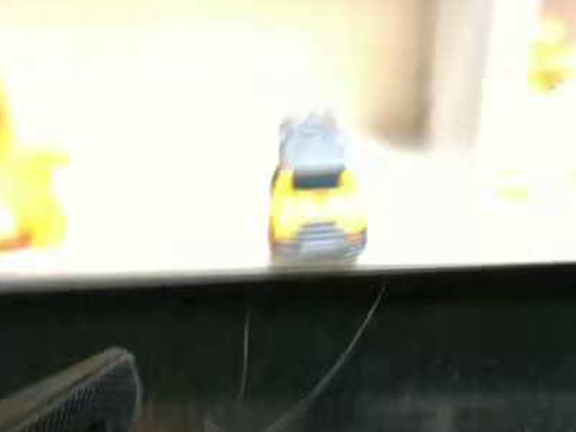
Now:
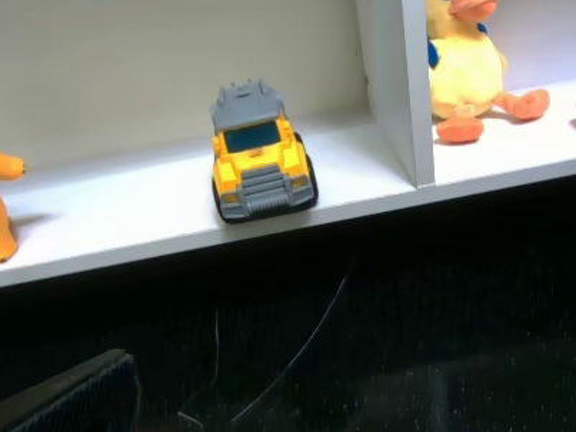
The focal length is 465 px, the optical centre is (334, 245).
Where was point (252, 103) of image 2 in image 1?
[320, 146]
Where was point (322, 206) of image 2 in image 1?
[367, 255]
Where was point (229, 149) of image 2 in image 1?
[293, 187]
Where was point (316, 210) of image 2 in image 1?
[362, 258]
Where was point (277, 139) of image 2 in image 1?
[338, 185]
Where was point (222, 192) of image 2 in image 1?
[278, 234]
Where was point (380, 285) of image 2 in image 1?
[407, 320]
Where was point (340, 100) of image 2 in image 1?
[395, 121]
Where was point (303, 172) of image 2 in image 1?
[357, 229]
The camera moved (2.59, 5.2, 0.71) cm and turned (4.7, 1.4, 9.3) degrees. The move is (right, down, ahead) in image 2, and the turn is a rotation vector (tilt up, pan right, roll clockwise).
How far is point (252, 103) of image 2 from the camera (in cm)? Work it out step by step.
Match in image 1: (320, 146)
Lens distortion: small
Without the rotation = (320, 146) rotated by (-4.7, -1.4, -9.3) degrees = (296, 189)
Disparity in y = 189 − 103 = 86 px
Pixels from centre = 189 − 245 = -56 px
Depth = (focal length × move down − pixels from centre × move ahead) ÷ disparity = (465 × 5.2 − (-56) × 0.71) ÷ 86 = (2418 − (-39.76)) ÷ 86 = 2457.76 ÷ 86 = 28.6 cm
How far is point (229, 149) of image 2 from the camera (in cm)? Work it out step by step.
Match in image 1: (293, 187)
Lens distortion: small
Without the rotation = (293, 187) rotated by (-4.7, -1.4, -9.3) degrees = (276, 233)
Disparity in y = 233 − 149 = 84 px
Pixels from centre = 233 − 245 = -12 px
Depth = (focal length × move down − pixels from centre × move ahead) ÷ disparity = (465 × 5.2 − (-12) × 0.71) ÷ 84 = (2418 − (-8.52)) ÷ 84 = 2426.52 ÷ 84 = 28.9 cm
